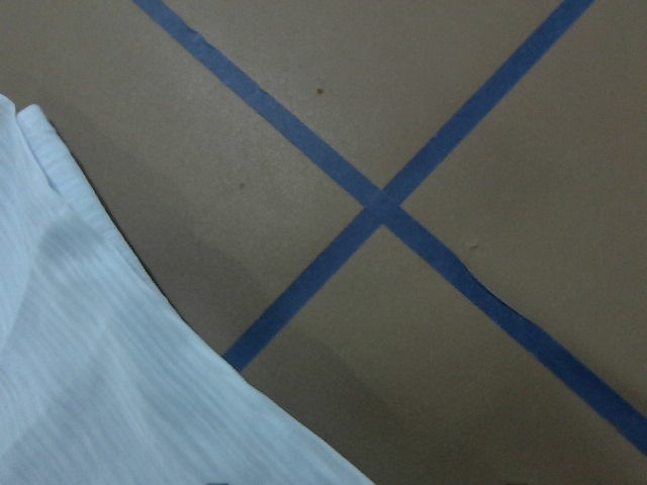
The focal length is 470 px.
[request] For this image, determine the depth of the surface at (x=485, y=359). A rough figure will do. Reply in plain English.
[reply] The surface at (x=485, y=359) sits about 17 centimetres away.
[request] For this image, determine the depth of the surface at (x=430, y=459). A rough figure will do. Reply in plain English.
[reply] The surface at (x=430, y=459) sits about 17 centimetres away.
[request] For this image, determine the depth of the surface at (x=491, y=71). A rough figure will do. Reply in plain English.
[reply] The surface at (x=491, y=71) sits about 20 centimetres away.
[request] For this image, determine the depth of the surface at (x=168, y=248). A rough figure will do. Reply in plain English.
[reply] The surface at (x=168, y=248) sits about 20 centimetres away.
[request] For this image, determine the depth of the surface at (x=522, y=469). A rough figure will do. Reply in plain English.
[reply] The surface at (x=522, y=469) sits about 16 centimetres away.
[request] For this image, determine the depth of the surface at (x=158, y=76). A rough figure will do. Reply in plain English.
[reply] The surface at (x=158, y=76) sits about 23 centimetres away.
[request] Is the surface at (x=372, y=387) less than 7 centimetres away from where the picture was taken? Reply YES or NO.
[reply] NO
